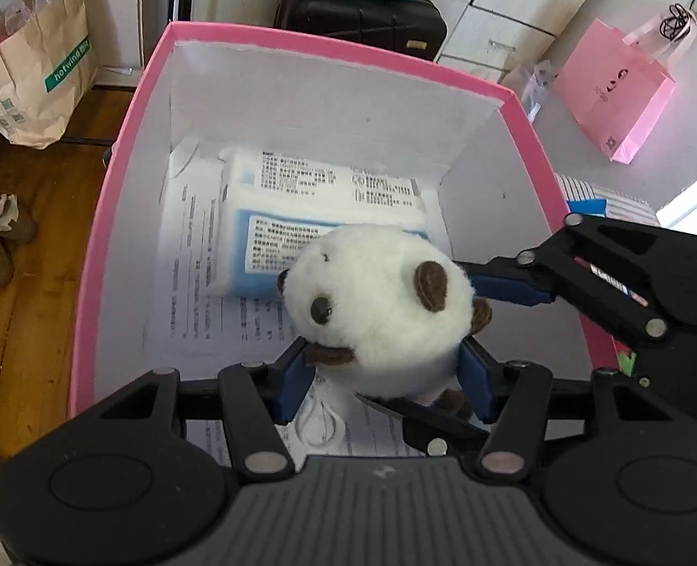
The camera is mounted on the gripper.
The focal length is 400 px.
- lens-to-pixel <577, 244> distance: 15 centimetres.
- d(pixel <671, 246>, pixel <577, 244>): 4 centimetres.
- d(pixel <411, 391>, pixel <524, 181>): 14 centimetres.
- pixel <329, 447> depth estimate: 20 centimetres.
- pixel <411, 391> depth estimate: 14 centimetres.
